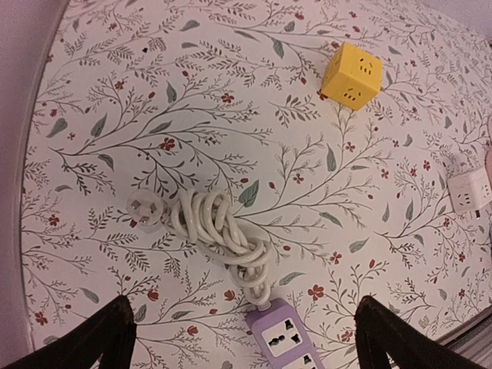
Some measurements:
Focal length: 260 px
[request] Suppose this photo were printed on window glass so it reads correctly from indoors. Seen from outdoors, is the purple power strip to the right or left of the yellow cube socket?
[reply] right
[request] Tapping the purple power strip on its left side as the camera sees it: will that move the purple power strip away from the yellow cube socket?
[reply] no
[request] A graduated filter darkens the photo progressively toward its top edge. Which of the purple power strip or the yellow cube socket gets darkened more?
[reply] the yellow cube socket
